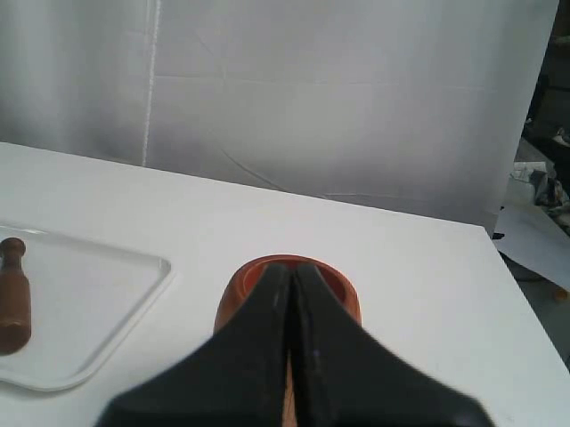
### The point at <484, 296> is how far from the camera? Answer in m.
0.522m.

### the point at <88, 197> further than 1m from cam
No.

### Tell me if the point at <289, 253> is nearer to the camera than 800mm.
Yes.

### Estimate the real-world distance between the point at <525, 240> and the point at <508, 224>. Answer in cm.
6.3cm.

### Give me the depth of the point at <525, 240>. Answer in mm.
1006mm.

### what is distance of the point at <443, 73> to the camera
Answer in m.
0.710m.

